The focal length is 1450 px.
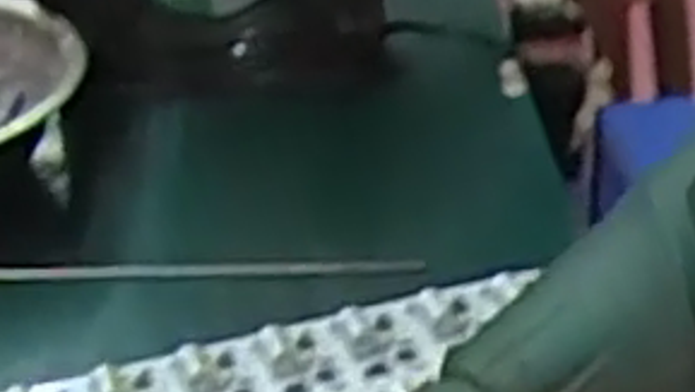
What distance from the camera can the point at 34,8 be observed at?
0.50 meters

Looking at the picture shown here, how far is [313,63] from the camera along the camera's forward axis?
53.0 centimetres

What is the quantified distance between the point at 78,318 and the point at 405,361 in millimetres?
101

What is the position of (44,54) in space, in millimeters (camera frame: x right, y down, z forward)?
(-104, -49, 500)

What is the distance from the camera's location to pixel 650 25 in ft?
5.58

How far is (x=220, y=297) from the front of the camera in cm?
42.2

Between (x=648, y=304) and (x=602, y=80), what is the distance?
589 millimetres

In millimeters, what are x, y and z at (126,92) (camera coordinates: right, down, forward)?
(-80, -37, 524)

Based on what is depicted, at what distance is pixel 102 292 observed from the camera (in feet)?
1.39

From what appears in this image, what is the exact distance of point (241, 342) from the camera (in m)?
0.39

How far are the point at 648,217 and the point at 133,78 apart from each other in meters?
0.33

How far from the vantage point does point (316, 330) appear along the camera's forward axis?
0.40 metres

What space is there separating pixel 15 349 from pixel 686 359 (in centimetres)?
24.3

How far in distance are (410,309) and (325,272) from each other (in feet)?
0.11

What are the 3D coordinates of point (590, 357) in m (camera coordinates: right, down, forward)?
(0.037, 0.024, 0.221)

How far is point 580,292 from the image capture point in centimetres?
22.9

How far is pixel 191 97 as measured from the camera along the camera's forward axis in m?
0.53

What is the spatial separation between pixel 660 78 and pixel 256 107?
1.34 meters
